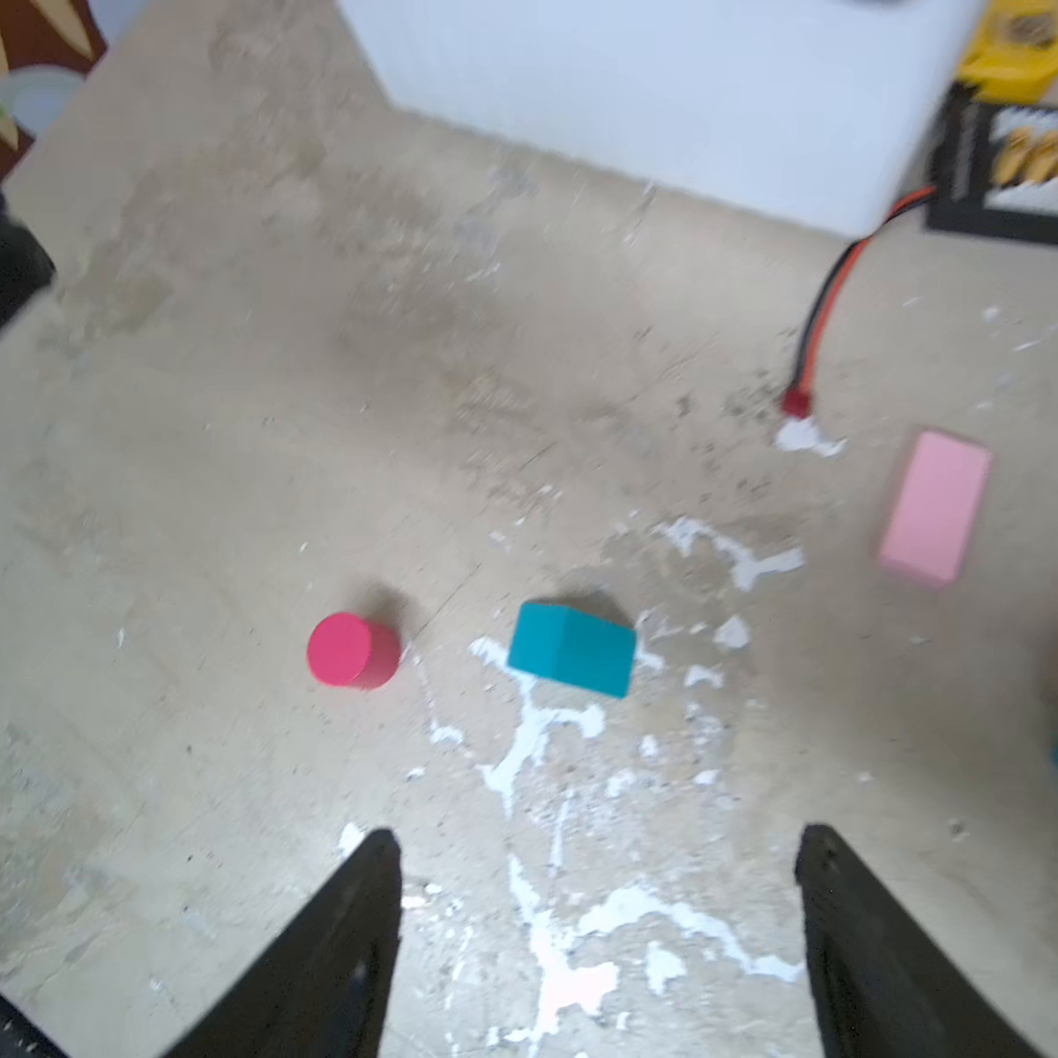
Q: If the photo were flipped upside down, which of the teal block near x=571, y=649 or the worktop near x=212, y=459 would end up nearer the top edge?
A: The teal block.
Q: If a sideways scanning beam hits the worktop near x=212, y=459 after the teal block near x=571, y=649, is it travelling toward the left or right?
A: Left.
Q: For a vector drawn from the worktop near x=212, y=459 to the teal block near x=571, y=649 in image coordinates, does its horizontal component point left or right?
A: Right.
